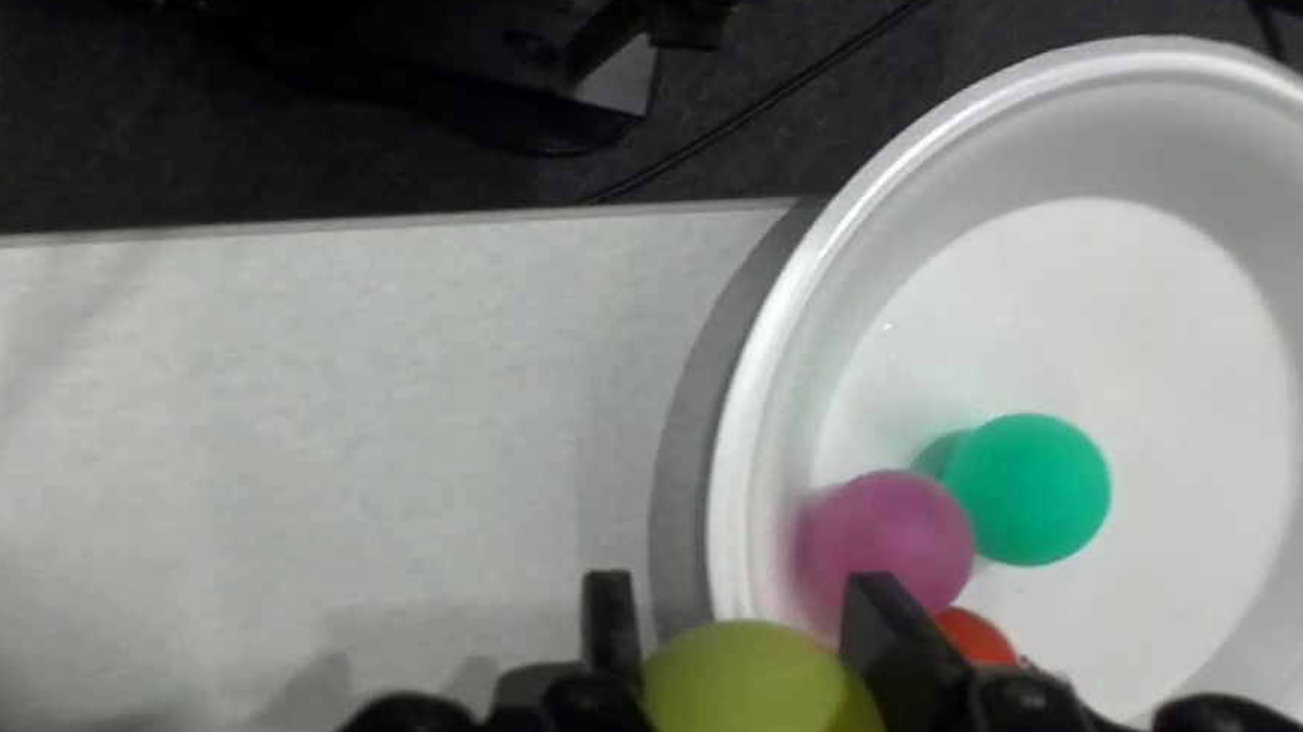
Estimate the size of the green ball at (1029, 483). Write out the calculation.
Physical size ≈ 3.9 cm
Opposite edges: (994, 419), (1069, 555)
Size in the image = √((1069 - 994)² + (555 - 419)²) = 155 px
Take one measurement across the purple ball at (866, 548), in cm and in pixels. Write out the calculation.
Physical size ≈ 4.3 cm
Opposite edges: (796, 560), (971, 532)
Size in the image = √((971 - 796)² + (560 - 532)²) = 177 px
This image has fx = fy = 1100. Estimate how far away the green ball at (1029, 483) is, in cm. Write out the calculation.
Distance from the camera = focal length × physical size / size in the image = 1100 × 3.9 / 155 = 27.7 cm
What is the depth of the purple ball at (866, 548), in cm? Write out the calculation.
Distance from the camera = focal length × physical size / size in the image = 1100 × 4.3 / 177 = 26.7 cm
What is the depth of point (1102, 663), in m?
0.322
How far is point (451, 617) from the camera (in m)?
0.285
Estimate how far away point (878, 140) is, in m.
1.117
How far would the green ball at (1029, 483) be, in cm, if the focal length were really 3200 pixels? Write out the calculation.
Distance from the camera = focal length × physical size / size in the image = 3200 × 3.9 / 155 = 80.5 cm
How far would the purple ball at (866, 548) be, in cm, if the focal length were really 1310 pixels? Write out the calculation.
Distance from the camera = focal length × physical size / size in the image = 1310 × 4.3 / 177 = 31.8 cm
